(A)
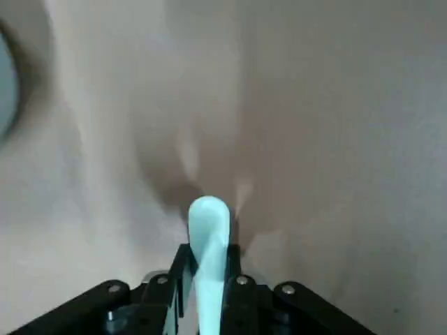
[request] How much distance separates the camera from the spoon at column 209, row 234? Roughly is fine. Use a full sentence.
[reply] The depth of the spoon at column 209, row 234 is 142 mm.
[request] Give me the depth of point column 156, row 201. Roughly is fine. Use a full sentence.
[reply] In this image, the depth of point column 156, row 201 is roughly 158 mm.
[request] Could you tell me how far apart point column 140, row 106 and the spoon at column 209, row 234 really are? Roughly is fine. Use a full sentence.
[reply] From point column 140, row 106 to the spoon at column 209, row 234 it is 76 mm.
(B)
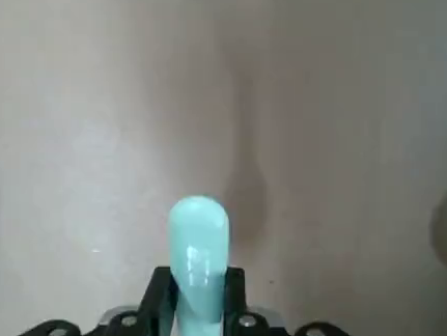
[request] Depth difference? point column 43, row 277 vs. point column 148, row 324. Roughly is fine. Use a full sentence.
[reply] From the camera, point column 43, row 277 is more distant than point column 148, row 324 by 195 mm.
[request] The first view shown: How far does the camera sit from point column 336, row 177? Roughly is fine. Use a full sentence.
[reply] The distance from the camera to point column 336, row 177 is 148 mm.
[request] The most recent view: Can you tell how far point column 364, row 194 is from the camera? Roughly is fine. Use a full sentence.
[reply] From the lens, point column 364, row 194 is about 292 mm away.
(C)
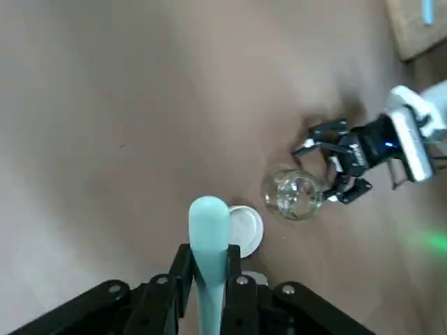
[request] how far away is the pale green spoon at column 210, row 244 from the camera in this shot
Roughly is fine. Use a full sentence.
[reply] The pale green spoon at column 210, row 244 sits 140 mm from the camera.
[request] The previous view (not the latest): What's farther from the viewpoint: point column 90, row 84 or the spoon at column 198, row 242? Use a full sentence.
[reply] Of point column 90, row 84 and the spoon at column 198, row 242, the more distant from the viewpoint is point column 90, row 84.
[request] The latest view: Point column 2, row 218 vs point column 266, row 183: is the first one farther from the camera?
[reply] Nope
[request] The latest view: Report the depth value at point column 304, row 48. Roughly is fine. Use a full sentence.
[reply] The distance from the camera to point column 304, row 48 is 496 mm.
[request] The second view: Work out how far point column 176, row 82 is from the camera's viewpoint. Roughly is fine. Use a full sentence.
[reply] Point column 176, row 82 lies at roughly 268 mm from the camera.
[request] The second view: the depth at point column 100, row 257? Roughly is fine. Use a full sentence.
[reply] The camera sees point column 100, row 257 at a depth of 304 mm.
